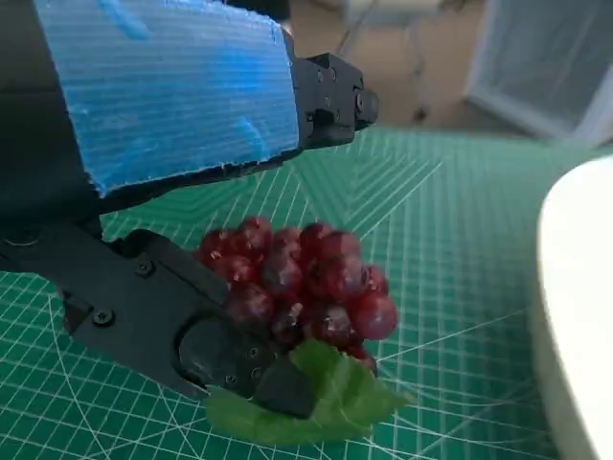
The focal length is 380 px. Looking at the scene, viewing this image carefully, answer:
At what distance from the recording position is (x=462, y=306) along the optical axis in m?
0.193

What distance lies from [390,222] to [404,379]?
102 millimetres

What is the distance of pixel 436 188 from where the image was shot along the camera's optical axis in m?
0.260

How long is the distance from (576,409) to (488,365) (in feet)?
0.180

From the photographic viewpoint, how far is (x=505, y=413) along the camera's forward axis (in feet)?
0.510

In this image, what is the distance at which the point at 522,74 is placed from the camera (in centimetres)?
171.2

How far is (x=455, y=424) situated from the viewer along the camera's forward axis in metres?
0.153

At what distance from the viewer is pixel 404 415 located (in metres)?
0.157

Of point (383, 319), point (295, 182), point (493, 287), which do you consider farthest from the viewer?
point (295, 182)

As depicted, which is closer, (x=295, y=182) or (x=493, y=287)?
(x=493, y=287)

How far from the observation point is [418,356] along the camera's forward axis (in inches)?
6.89

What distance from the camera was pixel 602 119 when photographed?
1464 millimetres

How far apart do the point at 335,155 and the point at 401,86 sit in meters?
1.916

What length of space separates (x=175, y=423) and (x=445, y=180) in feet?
0.729

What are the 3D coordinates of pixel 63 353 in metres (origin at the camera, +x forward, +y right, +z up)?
(0.185, -0.120, -0.060)

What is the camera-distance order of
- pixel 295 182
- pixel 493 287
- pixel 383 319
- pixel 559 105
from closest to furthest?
1. pixel 383 319
2. pixel 493 287
3. pixel 295 182
4. pixel 559 105

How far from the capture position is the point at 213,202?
0.855ft

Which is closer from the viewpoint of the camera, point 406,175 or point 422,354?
point 422,354

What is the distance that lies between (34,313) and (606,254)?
0.314 meters

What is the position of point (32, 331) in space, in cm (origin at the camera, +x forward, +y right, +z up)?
(19.4, -14.3, -5.2)

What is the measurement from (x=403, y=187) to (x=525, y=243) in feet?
0.274

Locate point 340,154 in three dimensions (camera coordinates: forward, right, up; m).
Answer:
(0.294, 0.028, 0.061)

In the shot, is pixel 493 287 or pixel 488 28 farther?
pixel 488 28
